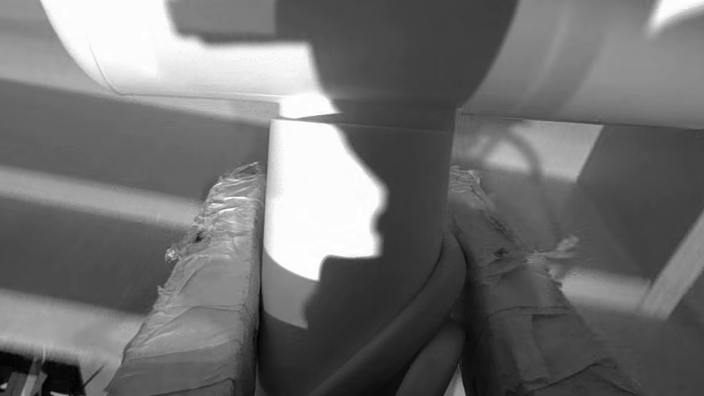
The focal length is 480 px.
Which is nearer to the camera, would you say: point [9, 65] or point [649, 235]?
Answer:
point [649, 235]
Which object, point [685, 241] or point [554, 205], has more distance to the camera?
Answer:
point [554, 205]
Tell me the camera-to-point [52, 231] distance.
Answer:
24.6 centimetres
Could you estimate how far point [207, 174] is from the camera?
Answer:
30.2 centimetres
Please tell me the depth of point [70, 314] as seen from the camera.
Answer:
20.9 centimetres
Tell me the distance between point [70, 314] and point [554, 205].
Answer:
30.3 centimetres
